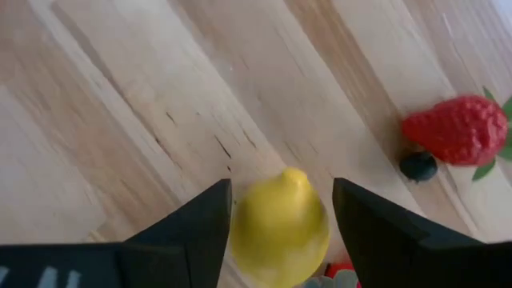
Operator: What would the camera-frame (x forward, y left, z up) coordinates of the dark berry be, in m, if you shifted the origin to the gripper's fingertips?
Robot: (0.015, -0.065, 0.008)
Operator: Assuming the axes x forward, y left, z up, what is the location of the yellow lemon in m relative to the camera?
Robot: (0.100, -0.007, -0.032)
